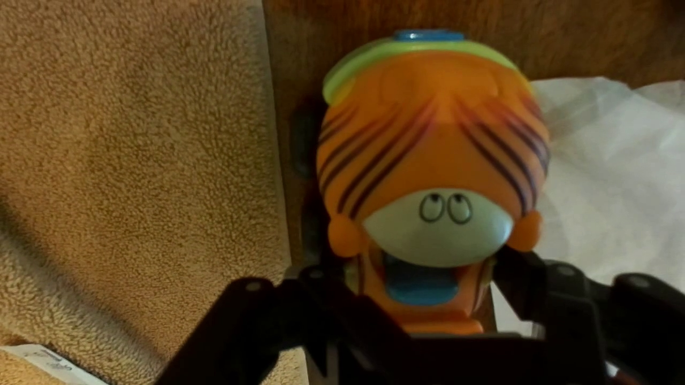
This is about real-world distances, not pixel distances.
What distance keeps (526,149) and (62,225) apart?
7.71 inches

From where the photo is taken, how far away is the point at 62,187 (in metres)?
0.170

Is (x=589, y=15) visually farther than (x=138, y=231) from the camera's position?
No

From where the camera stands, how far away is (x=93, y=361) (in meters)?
0.192

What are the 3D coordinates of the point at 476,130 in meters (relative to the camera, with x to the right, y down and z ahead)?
(0.039, -0.019, 0.116)

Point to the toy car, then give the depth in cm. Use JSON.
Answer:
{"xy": [439, 144], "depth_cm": 11.6}

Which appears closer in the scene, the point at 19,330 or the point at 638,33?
the point at 638,33

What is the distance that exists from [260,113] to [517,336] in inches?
4.76

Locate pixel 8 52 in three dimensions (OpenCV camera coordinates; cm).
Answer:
(-12.2, -5.2, 14.3)

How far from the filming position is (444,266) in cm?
12.5

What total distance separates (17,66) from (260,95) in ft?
0.289

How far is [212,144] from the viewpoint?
0.544 ft

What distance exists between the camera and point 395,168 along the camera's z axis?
11.8 cm

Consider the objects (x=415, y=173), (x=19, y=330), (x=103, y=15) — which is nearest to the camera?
(x=415, y=173)

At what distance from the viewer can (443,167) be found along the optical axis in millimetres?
117

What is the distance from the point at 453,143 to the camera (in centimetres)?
11.6

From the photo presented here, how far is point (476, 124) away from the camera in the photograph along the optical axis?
0.381 feet

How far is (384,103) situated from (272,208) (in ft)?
0.278
